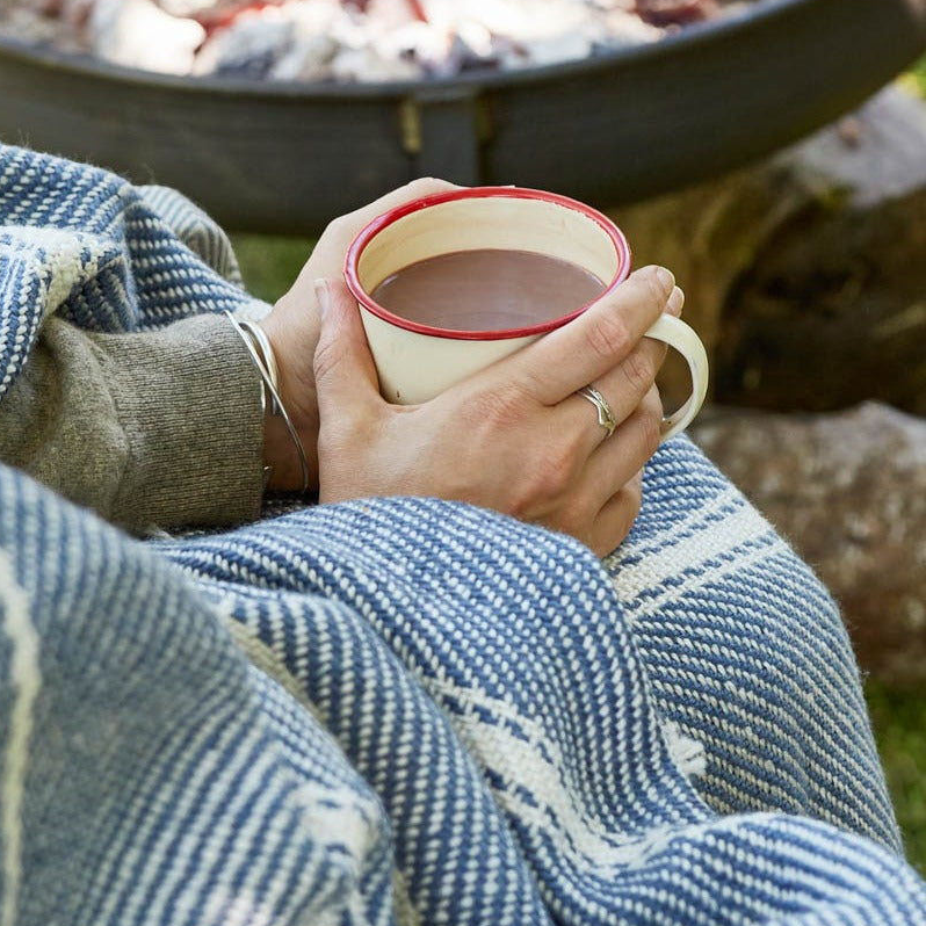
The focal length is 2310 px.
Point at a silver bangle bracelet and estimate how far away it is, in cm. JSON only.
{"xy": [269, 386], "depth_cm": 74.6}
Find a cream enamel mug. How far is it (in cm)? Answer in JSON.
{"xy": [491, 228], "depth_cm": 69.2}
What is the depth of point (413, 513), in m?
0.653
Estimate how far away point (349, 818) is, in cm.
53.3
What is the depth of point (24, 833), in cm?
51.6
